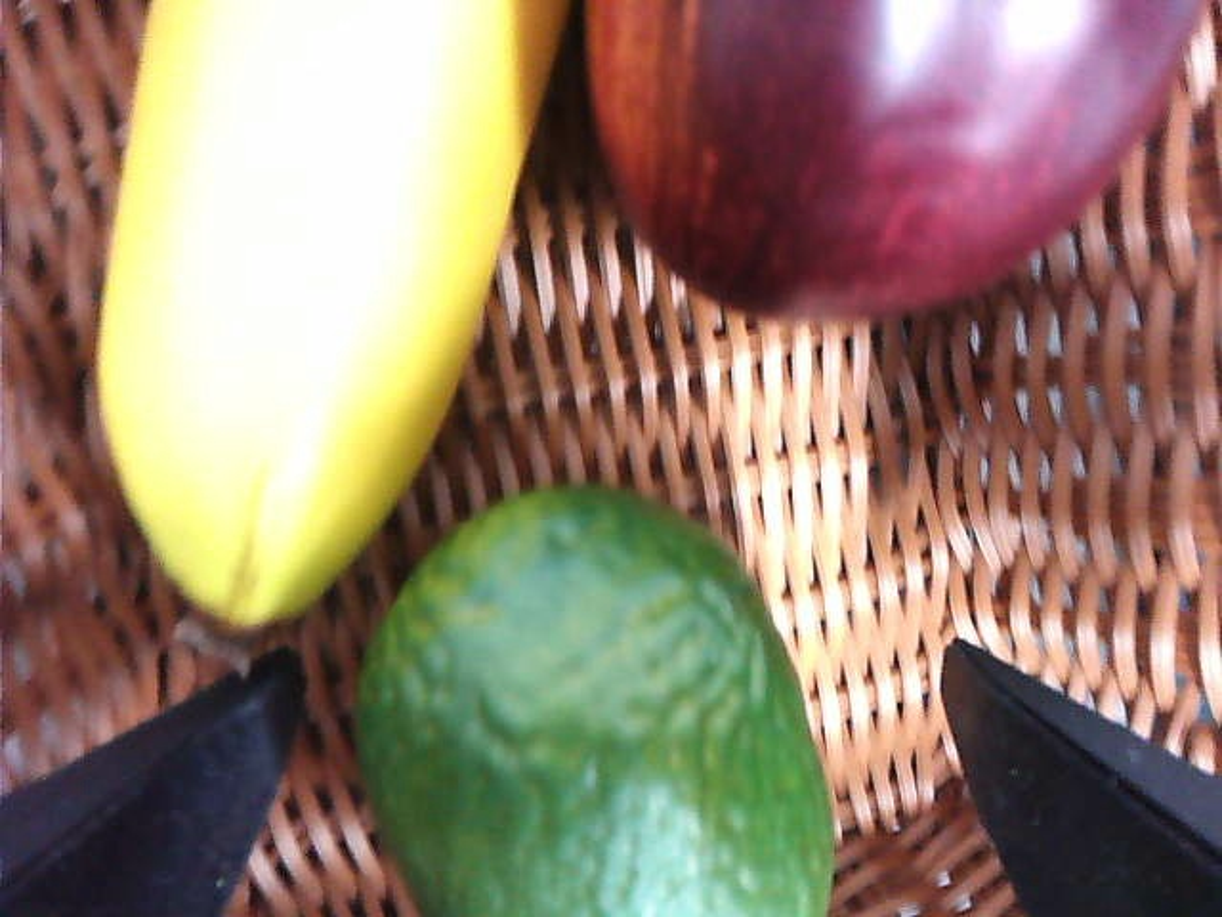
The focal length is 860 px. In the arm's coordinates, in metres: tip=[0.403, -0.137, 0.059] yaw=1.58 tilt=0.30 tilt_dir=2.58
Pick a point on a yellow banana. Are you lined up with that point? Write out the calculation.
Yellow banana: pixel (325, 161)
Spot straight below the gripper: (631, 667)
Offset right in the image ≈ -0.035 m
Offset up in the image ≈ 0.064 m
Image right, in the arm's axes = (cos(yaw), sin(yaw)) = (cos(1.58), sin(1.58)) = (-0.009, 1.000)
Image up, in the arm's axes = (-sin(yaw), cos(yaw)) = (-1.000, -0.009)
Move = offset right × image right + offset up × image up = -0.035 × (-0.009, 1.000) + 0.064 × (-1.000, -0.009) = (-0.064, -0.036) m
Goal = tip + move = (0.403, -0.137) + (-0.064, -0.036) = (0.339, -0.173) m
Length of the move = √((-0.064)² + (-0.036)²) = 0.073 m
Lined up (within 0.02 m)? 0.073 ≥ 0.02, so no
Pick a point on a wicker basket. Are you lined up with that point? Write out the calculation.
Wicker basket: pixel (990, 469)
Spot straight below the gripper: (631, 667)
Offset right in the image ≈ 0.062 m
Offset up in the image ≈ 0.025 m
Image right, in the arm's axes = (cos(yaw), sin(yaw)) = (cos(1.58), sin(1.58)) = (-0.009, 1.000)
Image up, in the arm's axes = (-sin(yaw), cos(yaw)) = (-1.000, -0.009)
Move = offset right × image right + offset up × image up = 0.062 × (-0.009, 1.000) + 0.025 × (-1.000, -0.009) = (-0.026, 0.062) m
Goal = tip + move = (0.403, -0.137) + (-0.026, 0.062) = (0.377, -0.075) m
Length of the move = √((-0.026)² + 0.062²) = 0.067 m
Lined up (within 0.02 m)? 0.067 ≥ 0.02, so no
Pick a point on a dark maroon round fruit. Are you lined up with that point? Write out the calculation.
Dark maroon round fruit: pixel (821, 157)
Spot straight below the gripper: (631, 667)
Offset right in the image ≈ 0.012 m
Offset up in the image ≈ 0.062 m
Image right, in the arm's axes = (cos(yaw), sin(yaw)) = (cos(1.58), sin(1.58)) = (-0.009, 1.000)
Image up, in the arm's axes = (-sin(yaw), cos(yaw)) = (-1.000, -0.009)
Move = offset right × image right + offset up × image up = 0.012 × (-0.009, 1.000) + 0.062 × (-1.000, -0.009) = (-0.062, 0.011) m
Goal = tip + move = (0.403, -0.137) + (-0.062, 0.011) = (0.341, -0.126) m
Length of the move = √((-0.062)² + 0.011²) = 0.063 m
Lined up (within 0.02 m)? 0.063 ≥ 0.02, so no
